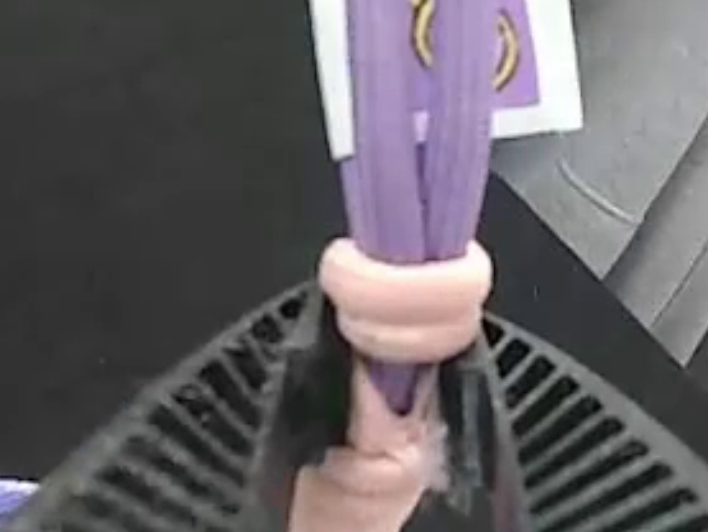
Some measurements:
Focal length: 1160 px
Measured from the camera, the closer of pixel (425, 34) and pixel (52, 300) is pixel (425, 34).
The depth at pixel (284, 384) is 0.115m.
Pixel (461, 8) appears at a camera distance of 0.115m.
The camera is separated from the pink bead at (402, 295) by 0.121m.
Pixel (359, 489) lies at roughly 0.131m from the camera.
Pixel (446, 384) lies at roughly 0.126m from the camera.
Pixel (374, 136) has a depth from the camera of 0.118m.
Going straight from the pink bead at (402, 295) to pixel (461, 8) covers 0.030m.
